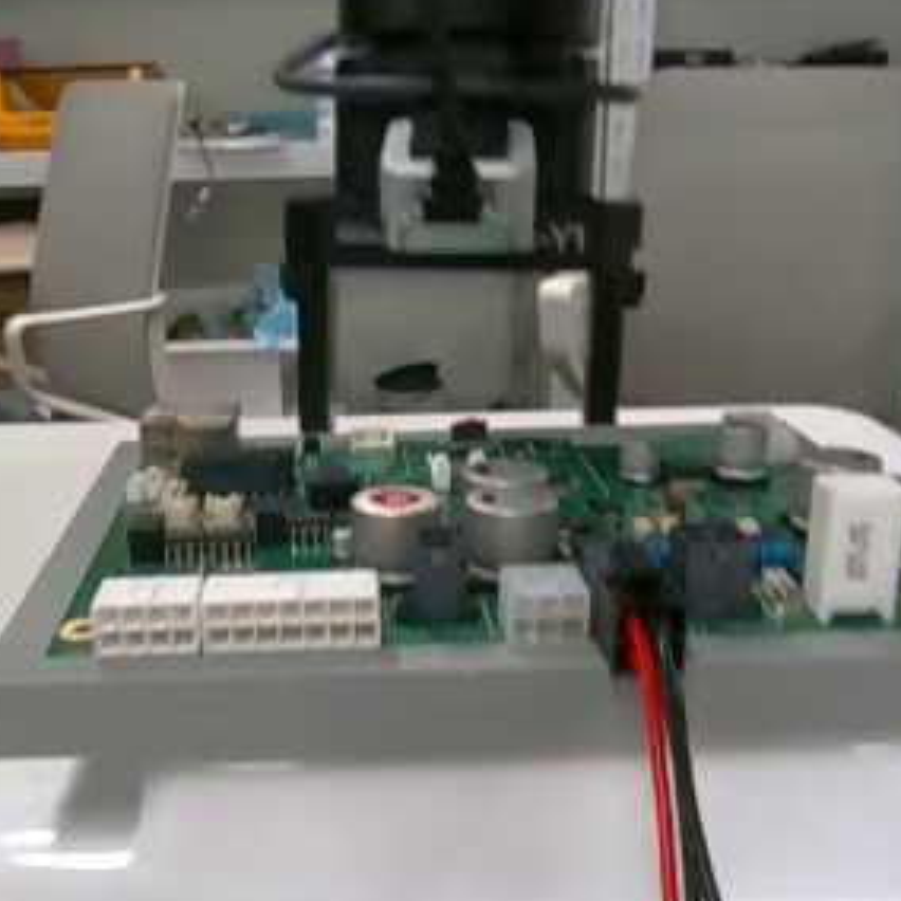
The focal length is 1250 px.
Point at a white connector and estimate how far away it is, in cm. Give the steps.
Position in the image: (525, 601)
Opposite edges: (499, 605), (588, 605)
Apparent size = 588 - 499 = 89 px
Actual size: about 1.7 cm
Depth = focal length * actual size / apparent size = 1250 * 1.7 / 89 = 23.9 cm
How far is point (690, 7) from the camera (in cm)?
268.0
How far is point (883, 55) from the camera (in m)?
2.730
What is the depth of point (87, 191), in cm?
188.5
